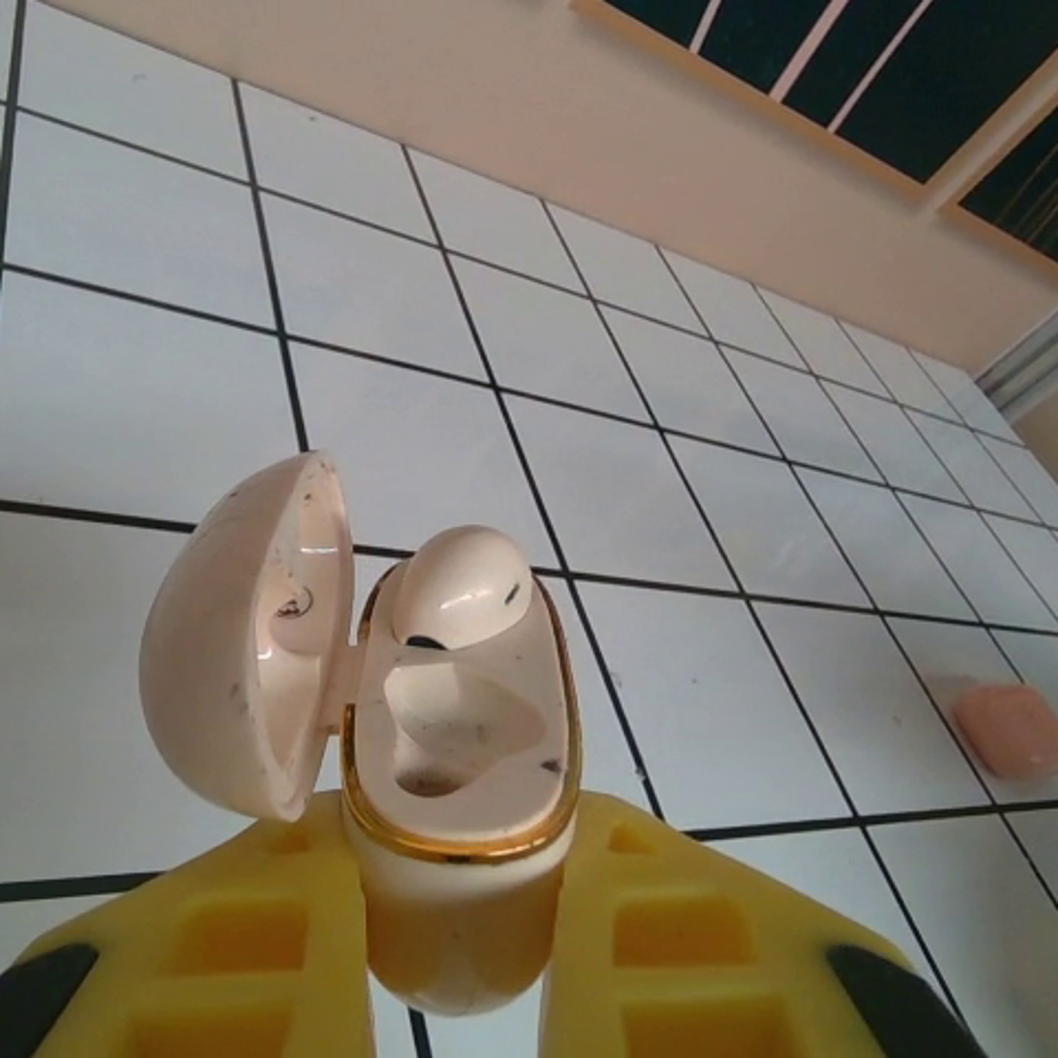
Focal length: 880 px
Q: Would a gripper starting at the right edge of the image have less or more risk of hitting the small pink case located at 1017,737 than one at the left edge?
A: more
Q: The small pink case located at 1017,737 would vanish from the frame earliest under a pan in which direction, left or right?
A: left
